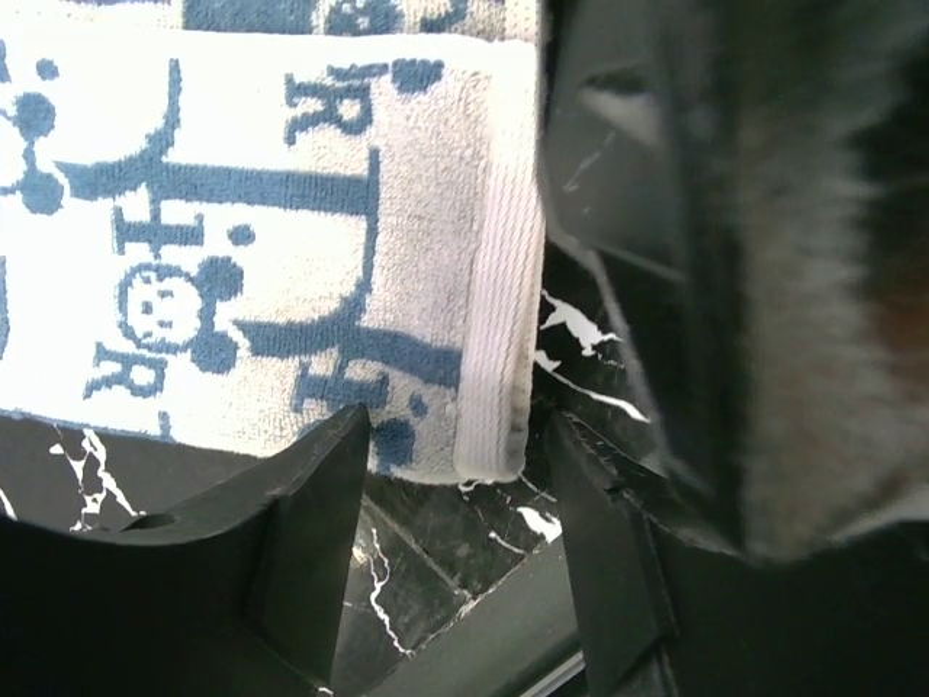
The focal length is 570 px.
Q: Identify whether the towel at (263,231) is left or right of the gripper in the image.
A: left
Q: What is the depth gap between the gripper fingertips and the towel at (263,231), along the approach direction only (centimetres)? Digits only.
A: 3.7
